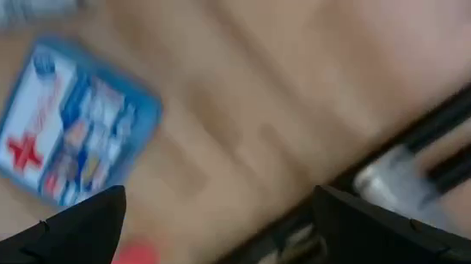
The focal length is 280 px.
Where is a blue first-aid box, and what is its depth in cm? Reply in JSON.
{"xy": [80, 119], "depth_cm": 26.3}
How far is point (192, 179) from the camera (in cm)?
30.9
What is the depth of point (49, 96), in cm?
26.1
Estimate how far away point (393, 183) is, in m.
0.27
